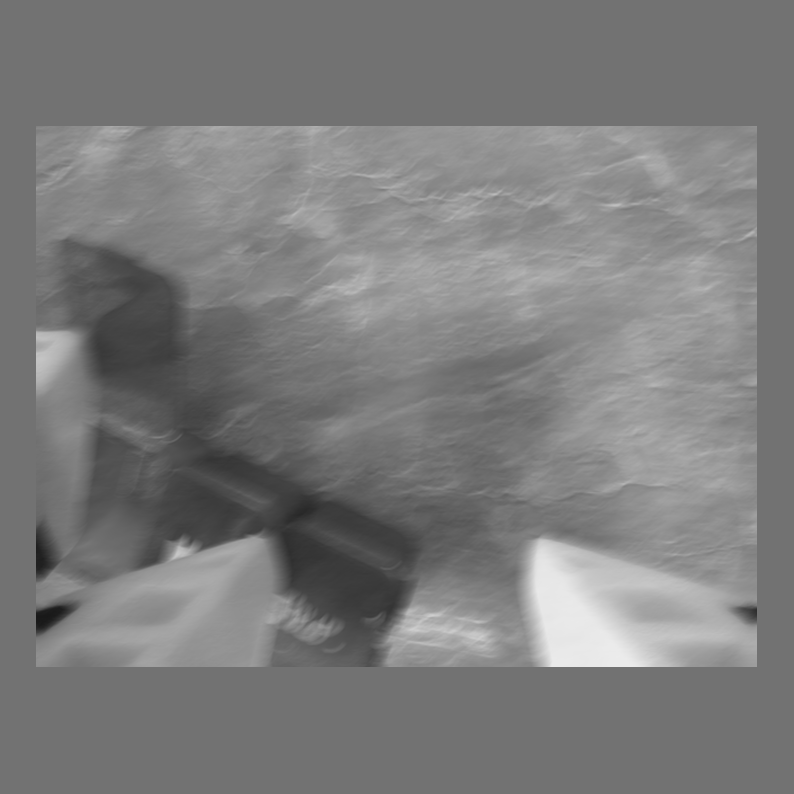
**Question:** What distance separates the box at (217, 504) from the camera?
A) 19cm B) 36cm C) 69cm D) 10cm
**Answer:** D

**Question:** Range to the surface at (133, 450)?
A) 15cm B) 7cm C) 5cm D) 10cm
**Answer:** D

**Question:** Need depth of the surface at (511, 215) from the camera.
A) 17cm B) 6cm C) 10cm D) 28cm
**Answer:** C

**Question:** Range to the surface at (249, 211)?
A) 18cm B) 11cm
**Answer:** B

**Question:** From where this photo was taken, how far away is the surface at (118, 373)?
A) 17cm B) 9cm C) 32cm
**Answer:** B

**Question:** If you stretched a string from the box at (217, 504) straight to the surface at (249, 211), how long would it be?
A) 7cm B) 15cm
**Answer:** A

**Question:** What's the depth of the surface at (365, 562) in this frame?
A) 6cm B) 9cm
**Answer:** B

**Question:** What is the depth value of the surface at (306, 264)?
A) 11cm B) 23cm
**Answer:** A

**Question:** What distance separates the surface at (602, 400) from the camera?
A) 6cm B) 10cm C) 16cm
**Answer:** B

